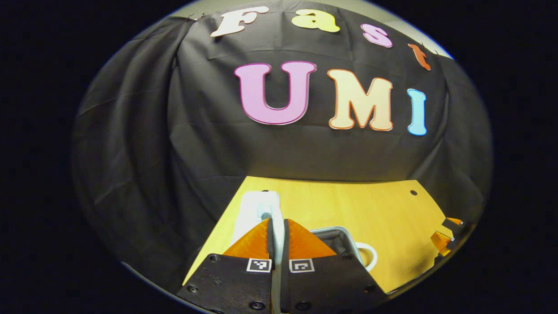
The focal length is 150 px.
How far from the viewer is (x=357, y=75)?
460 mm

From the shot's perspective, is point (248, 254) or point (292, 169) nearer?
point (248, 254)

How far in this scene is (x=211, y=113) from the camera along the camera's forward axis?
0.609 m

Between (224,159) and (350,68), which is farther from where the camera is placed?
(224,159)

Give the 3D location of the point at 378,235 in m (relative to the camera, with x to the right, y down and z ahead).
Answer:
(0.369, 0.331, 0.356)

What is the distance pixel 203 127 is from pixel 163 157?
274mm

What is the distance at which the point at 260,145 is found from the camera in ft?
2.166

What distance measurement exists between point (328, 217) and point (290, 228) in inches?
18.07

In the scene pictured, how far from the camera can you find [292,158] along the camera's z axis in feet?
2.203

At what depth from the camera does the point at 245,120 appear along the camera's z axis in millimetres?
612

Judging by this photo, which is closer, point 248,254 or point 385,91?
point 248,254

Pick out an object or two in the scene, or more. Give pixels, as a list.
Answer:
- lid (251, 211)

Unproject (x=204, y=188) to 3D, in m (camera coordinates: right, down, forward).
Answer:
(-0.453, 0.216, 0.770)

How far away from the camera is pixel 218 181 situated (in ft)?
2.520

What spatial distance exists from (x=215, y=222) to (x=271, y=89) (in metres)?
1.020

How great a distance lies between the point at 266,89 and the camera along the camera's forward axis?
21.03 inches

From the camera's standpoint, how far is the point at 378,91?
473mm

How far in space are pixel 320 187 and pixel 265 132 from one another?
0.398 metres
